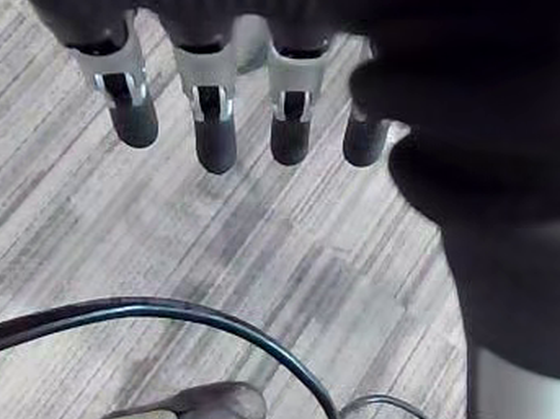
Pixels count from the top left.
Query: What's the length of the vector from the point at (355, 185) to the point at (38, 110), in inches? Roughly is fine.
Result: 16 inches
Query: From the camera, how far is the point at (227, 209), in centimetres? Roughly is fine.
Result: 62 centimetres
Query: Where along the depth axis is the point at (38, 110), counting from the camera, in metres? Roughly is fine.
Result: 0.60 metres
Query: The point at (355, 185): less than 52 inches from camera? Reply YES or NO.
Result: YES
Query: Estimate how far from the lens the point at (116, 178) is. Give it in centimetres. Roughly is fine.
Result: 60 centimetres
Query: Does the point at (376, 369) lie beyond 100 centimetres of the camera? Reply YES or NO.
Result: NO
